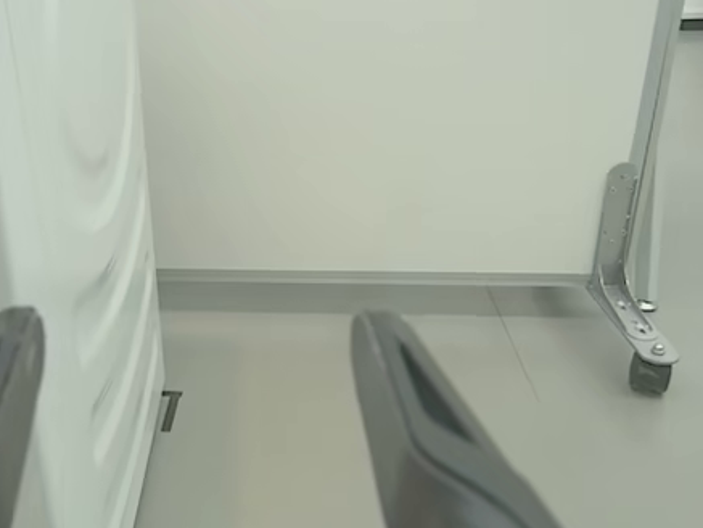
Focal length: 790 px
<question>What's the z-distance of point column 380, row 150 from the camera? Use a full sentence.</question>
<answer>In camera coordinates, point column 380, row 150 has a depth of 0.972 m.</answer>
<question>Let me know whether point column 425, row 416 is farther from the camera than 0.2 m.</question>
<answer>No</answer>
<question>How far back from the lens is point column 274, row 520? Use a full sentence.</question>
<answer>Point column 274, row 520 has a depth from the camera of 0.728 m.</answer>
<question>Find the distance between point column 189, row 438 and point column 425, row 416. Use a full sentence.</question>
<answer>The direct distance between point column 189, row 438 and point column 425, row 416 works out to 0.775 m.</answer>
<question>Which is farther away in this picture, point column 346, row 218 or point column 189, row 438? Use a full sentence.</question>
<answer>Between point column 189, row 438 and point column 346, row 218, the one that lies farther from the camera is point column 346, row 218.</answer>
